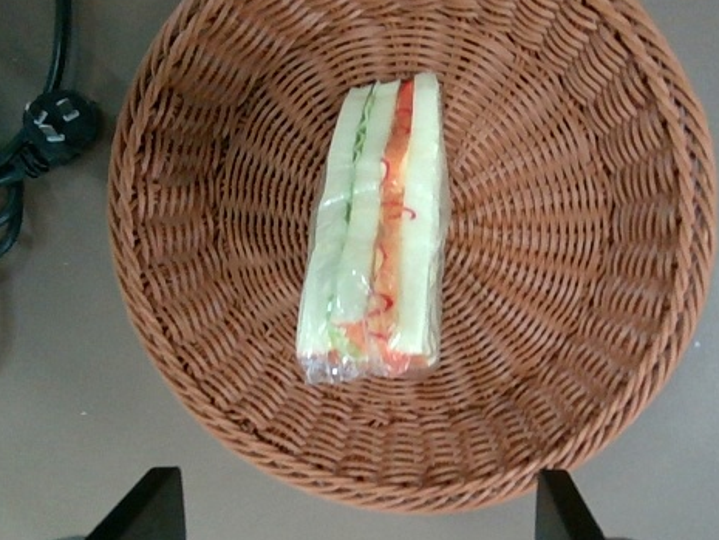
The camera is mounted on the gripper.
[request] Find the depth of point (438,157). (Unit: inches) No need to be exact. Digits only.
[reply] 10
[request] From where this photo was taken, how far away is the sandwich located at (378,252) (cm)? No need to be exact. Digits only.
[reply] 24
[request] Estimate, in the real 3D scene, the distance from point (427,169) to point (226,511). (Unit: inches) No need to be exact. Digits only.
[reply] 11
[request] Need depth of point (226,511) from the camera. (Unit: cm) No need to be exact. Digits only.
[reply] 40
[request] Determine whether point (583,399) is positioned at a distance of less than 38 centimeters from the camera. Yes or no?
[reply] yes
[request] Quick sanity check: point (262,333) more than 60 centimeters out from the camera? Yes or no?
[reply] no
